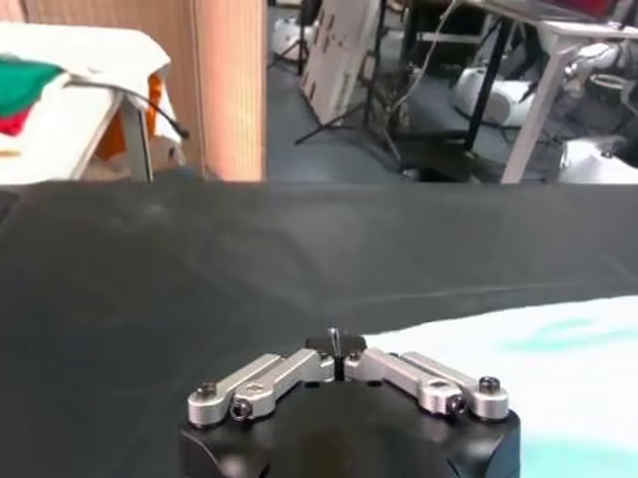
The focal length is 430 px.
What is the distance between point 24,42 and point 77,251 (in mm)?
540

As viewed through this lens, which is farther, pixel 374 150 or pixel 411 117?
pixel 411 117

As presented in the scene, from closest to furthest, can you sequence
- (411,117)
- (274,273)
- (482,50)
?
(274,273) < (411,117) < (482,50)

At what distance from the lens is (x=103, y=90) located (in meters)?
0.588

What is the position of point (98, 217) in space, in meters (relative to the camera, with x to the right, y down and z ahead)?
(-0.186, -0.018, 0.357)

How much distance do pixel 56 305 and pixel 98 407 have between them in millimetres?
88

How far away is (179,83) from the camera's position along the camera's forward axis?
5.249ft

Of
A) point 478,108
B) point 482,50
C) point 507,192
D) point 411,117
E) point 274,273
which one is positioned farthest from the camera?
point 482,50

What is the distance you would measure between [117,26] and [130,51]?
2.513ft

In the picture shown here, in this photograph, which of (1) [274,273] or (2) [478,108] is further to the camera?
(2) [478,108]

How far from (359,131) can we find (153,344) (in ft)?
7.665

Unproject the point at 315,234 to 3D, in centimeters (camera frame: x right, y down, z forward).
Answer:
(-0.3, -0.4, 36.7)

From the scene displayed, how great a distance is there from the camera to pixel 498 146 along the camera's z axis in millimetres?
2445

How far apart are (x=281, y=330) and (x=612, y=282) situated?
27.9cm

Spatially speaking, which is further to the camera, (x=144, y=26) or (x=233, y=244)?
(x=144, y=26)

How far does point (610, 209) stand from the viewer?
0.443 m

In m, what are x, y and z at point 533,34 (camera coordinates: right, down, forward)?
(1.319, -1.256, 2.608)

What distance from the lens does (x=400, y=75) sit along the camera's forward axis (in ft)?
6.730

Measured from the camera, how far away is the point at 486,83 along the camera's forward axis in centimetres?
218.5

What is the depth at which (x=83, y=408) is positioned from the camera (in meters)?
0.229

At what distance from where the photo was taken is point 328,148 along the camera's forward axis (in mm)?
2284

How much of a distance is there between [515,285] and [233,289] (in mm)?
221

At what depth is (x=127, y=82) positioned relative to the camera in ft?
2.087
